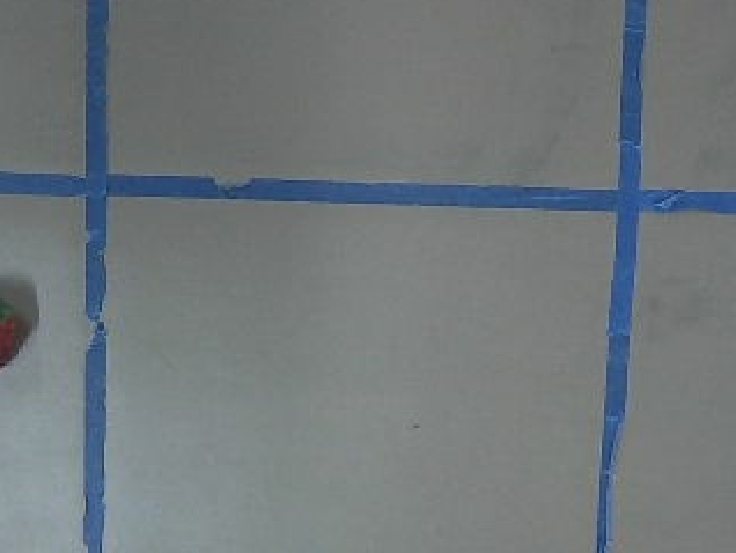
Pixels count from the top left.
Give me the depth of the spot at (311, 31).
0.481 m
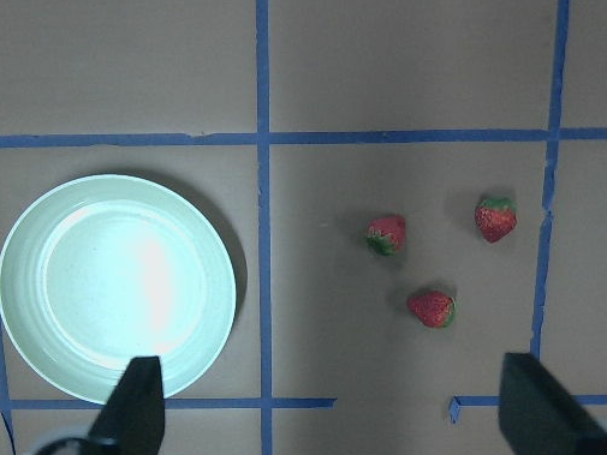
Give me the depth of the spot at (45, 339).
0.476 m
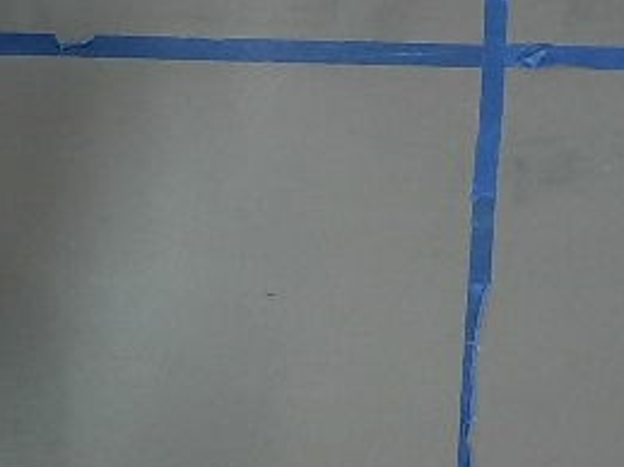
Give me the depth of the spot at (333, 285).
0.498 m
